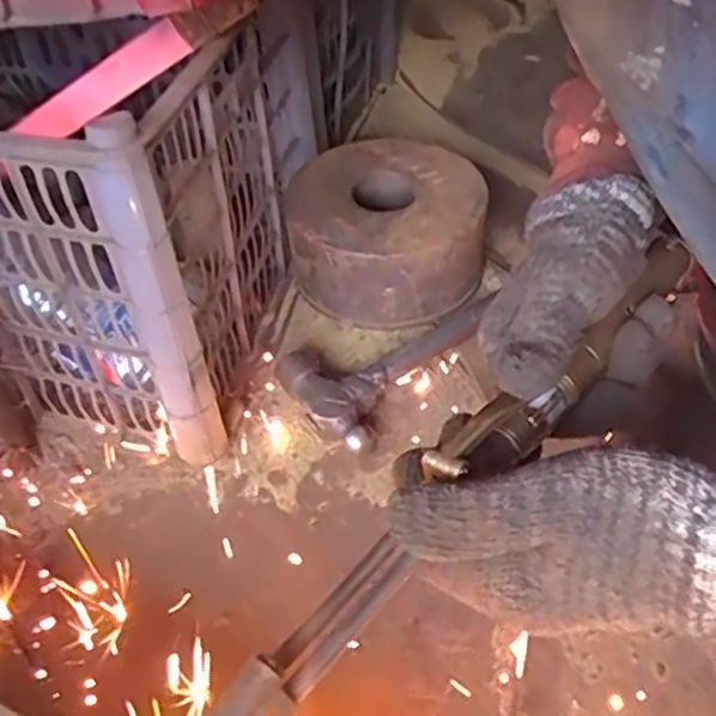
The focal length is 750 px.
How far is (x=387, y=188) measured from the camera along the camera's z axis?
629mm

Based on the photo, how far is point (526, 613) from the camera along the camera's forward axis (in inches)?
11.30

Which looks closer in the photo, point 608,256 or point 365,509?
point 608,256

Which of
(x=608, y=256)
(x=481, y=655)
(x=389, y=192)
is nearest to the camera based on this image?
(x=608, y=256)

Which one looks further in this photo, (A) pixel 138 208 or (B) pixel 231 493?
(B) pixel 231 493

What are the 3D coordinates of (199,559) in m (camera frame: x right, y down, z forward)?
(-0.100, 0.127, 0.471)

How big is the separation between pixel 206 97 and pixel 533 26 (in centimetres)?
66.4

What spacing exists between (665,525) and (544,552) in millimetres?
44

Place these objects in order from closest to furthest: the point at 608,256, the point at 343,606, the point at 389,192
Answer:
the point at 343,606 → the point at 608,256 → the point at 389,192

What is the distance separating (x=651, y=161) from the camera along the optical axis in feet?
0.94

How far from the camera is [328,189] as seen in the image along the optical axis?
60.9 cm

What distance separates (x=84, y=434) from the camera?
1.747 feet

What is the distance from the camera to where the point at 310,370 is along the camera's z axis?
0.56 m

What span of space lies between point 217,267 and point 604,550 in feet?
1.08

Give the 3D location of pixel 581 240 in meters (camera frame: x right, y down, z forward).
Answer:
(0.110, -0.058, 0.370)

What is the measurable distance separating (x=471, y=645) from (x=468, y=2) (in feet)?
2.87

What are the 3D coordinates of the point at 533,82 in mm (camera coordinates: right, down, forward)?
(205, -322, 874)

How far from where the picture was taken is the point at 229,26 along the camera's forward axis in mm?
428

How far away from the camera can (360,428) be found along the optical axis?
1.705 ft

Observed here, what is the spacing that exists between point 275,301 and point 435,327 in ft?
0.45

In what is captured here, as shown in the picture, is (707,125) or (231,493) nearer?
(707,125)

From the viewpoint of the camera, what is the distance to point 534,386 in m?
0.33

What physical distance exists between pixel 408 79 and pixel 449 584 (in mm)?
719
